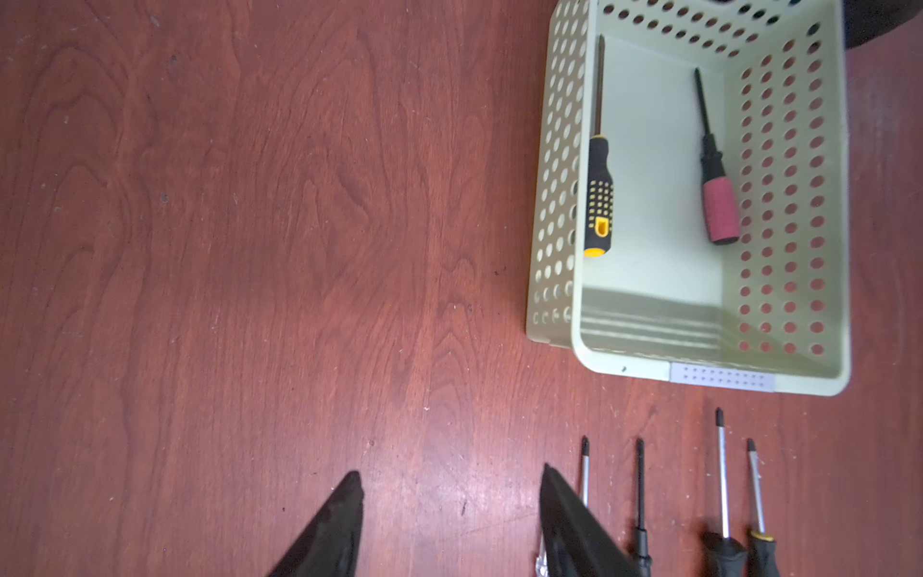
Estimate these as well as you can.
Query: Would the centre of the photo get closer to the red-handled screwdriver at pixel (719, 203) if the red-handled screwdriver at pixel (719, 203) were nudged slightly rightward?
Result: no
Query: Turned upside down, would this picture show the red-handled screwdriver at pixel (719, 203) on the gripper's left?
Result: yes
